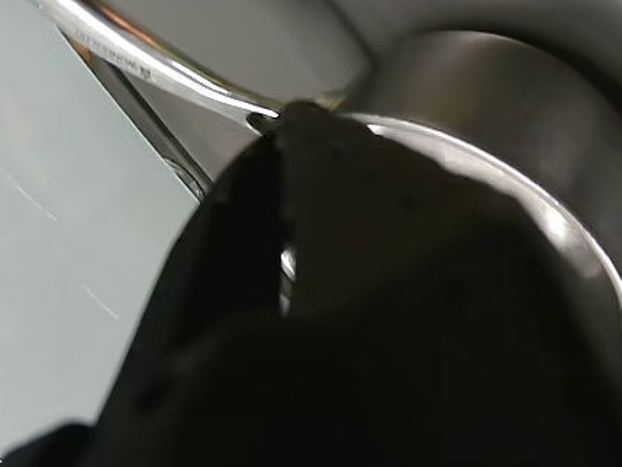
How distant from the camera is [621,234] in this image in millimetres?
235

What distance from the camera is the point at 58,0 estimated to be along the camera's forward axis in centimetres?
29.5

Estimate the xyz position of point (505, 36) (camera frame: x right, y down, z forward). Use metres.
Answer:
(0.098, -0.099, 0.293)

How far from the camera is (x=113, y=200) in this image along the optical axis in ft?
1.799

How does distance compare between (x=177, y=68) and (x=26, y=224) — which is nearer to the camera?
(x=177, y=68)

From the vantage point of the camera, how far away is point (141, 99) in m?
0.549

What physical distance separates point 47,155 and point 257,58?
0.234m

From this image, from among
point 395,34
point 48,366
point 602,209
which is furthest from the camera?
point 48,366

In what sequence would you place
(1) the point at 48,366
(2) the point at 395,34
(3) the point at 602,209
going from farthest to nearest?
(1) the point at 48,366 > (2) the point at 395,34 > (3) the point at 602,209

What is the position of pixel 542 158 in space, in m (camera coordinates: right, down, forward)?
(0.089, -0.029, 0.229)

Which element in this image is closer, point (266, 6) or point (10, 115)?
point (266, 6)

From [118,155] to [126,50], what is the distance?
267 millimetres

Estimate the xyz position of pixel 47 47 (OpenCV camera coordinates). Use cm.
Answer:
(-24.7, -17.1, 51.8)

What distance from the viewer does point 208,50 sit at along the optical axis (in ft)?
1.437

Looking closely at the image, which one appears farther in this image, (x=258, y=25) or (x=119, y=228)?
(x=119, y=228)

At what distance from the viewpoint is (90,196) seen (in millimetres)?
539

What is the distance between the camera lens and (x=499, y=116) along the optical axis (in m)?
0.238

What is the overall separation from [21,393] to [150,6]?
1.128 feet

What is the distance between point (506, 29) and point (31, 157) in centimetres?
41.9

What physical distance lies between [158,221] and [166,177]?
0.137ft

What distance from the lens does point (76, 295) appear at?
519 mm

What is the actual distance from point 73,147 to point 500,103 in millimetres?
415

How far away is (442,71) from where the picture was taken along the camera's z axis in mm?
265
